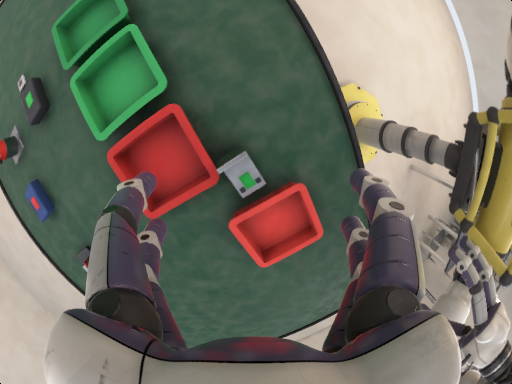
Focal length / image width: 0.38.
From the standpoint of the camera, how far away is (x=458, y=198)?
36.7cm

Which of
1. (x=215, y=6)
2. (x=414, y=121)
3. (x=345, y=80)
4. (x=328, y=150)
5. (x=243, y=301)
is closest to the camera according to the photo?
(x=215, y=6)

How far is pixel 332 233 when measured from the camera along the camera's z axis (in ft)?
1.41

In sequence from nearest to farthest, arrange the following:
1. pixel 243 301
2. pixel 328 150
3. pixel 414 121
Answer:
pixel 328 150 < pixel 243 301 < pixel 414 121

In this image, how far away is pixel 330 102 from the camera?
0.31 meters

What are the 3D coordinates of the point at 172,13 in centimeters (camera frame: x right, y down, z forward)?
(-13.8, -29.6, 19.8)

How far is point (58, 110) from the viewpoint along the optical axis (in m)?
0.21

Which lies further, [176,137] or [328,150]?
[328,150]

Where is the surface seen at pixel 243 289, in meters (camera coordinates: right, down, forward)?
(-0.033, 0.255, 0.457)

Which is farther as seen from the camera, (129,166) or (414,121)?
(414,121)

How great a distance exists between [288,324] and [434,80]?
2.31 meters

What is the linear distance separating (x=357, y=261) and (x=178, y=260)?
369 mm

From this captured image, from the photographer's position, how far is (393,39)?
2.917 ft

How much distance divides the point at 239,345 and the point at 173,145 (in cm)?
30.9

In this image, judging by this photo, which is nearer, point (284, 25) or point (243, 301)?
point (284, 25)

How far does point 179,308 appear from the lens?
0.46 metres

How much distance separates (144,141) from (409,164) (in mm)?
1941

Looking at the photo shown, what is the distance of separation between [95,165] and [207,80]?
10.30 inches

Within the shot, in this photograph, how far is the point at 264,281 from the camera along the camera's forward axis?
456 millimetres

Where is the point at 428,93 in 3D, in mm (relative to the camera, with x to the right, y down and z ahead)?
(1615, -922, 1108)

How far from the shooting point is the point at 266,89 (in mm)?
283

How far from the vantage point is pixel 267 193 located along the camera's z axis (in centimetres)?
35.7

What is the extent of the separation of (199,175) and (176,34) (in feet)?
0.82
